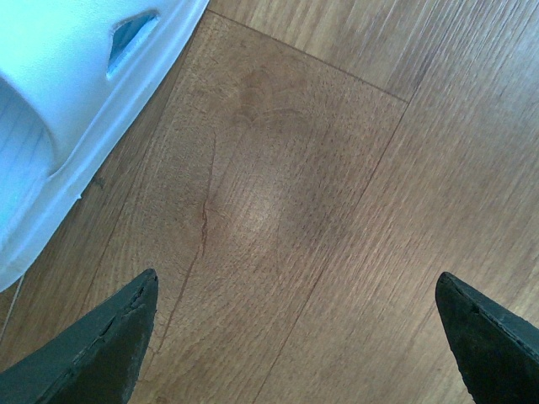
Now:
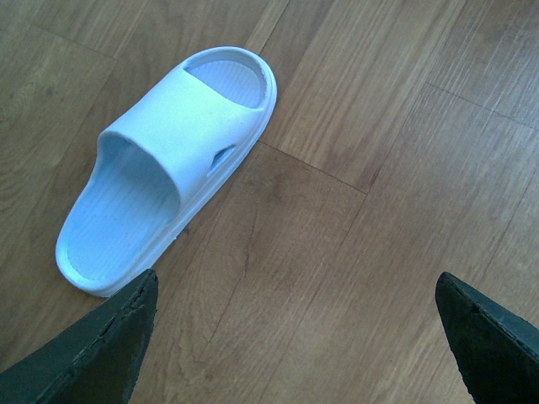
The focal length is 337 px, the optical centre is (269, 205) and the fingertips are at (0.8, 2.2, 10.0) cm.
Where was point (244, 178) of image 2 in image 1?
[188, 83]
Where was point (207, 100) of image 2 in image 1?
out of view
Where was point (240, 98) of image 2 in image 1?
out of view
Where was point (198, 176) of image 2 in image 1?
[84, 80]
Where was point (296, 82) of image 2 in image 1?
out of view
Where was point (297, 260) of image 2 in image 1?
[289, 223]
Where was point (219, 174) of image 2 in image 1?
[137, 76]
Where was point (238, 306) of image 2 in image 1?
[197, 300]
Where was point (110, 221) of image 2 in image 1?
out of view
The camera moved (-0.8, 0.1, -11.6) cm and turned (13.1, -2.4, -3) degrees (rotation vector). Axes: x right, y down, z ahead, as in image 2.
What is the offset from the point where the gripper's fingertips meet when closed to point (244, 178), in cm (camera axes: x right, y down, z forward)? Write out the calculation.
In image 1: (188, 83)
Lens distortion: small
With the camera's turn undone = (188, 83) rotated by (-13.1, 2.4, 3) degrees = (211, 162)
Parallax in x = 211 - 244 = -33 px
Pixels from centre = 211 - 269 = -58 px
Depth = (focal length × move right - pixels from centre × move ahead) / parallax = (337 × (-0.8) - (-58) × (-11.6)) / (-33) = (-269.6 - 672.8) / (-33) = -942.4 / (-33) = 28.6 cm
Right of the camera = (x - centre x) × depth / focal length = (244 - 269) × 28.6 / 337 = -2.1 cm
Down from the camera = (y - centre y) × depth / focal length = (178 - 205) × 28.6 / 337 = -2.3 cm
From the fingertips = (right, down, depth) - fingertips = (-2.1, -2.3, 28.6) - (0.8, 2.2, 10.0) = (-2.9, -4.5, 18.6) cm
Is that point where the fingertips would close? no
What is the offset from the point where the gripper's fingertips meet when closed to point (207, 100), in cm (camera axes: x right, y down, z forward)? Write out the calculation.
In image 1: out of view, so can't triangulate
Depth ≈ 25.0 cm
Right of the camera = (x - centre x) × depth / focal length = (207 - 269) × 25.0 / 337 = -4.6 cm
Down from the camera = (y - centre y) × depth / focal length = (100 - 205) × 25.0 / 337 = -7.8 cm
From the fingertips = (right, down, depth) - fingertips = (-4.6, -7.8, 25.0) - (0.8, 2.2, 10.0) = (-5.4, -10.0, 15.0) cm
Is that point where the fingertips would close? no
